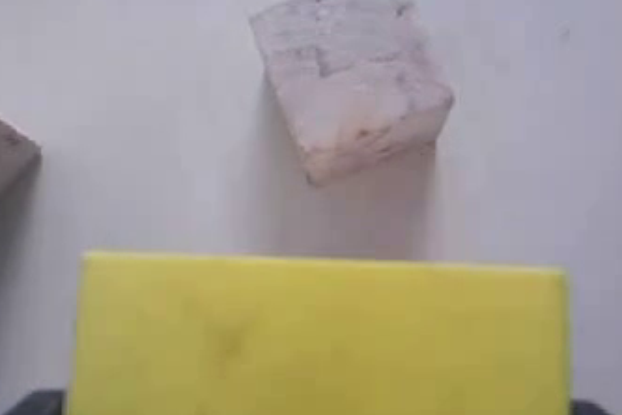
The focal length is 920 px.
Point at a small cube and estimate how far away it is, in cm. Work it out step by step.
Position in the image: (355, 77)
Edges: (278, 104), (429, 43)
Apparent size = sqrt((429 - 278)**2 + (104 - 43)**2) = 163 px
Physical size ~ 3.9 cm
Depth = focal length * physical size / apparent size = 920 * 3.9 / 163 = 22.0 cm
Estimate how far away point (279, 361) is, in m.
0.109
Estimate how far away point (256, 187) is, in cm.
25.8
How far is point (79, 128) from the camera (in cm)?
26.3
